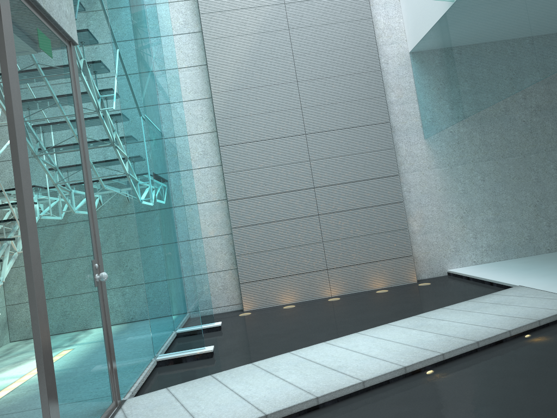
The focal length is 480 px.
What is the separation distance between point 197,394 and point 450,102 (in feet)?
12.5

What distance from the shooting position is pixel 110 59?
11.9 ft

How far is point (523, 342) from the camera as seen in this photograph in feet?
9.25

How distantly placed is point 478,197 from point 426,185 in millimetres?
649

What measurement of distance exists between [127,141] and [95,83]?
656 mm

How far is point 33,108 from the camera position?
6.91ft

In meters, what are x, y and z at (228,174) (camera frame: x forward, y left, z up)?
(5.43, 0.57, 0.20)

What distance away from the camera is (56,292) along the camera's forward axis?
2064 millimetres

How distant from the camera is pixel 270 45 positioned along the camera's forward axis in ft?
18.3

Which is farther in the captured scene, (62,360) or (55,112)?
(55,112)

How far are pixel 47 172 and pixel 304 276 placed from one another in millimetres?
3665

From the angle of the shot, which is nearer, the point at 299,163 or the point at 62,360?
the point at 62,360

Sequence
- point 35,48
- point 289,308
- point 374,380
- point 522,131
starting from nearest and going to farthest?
1. point 35,48
2. point 374,380
3. point 289,308
4. point 522,131

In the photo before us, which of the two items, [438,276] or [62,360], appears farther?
[438,276]

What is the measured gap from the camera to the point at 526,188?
5.81 metres

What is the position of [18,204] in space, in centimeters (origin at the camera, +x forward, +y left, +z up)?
(186, 100, -5)

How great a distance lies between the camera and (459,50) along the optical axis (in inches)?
181

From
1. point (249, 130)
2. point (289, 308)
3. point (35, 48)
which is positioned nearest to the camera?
point (35, 48)

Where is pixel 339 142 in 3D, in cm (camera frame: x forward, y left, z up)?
(554, -70, 57)

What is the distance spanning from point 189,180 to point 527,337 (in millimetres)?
3092

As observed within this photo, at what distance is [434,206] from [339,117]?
5.10 feet

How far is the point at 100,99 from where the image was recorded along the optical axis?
3.19m

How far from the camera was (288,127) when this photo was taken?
552 cm
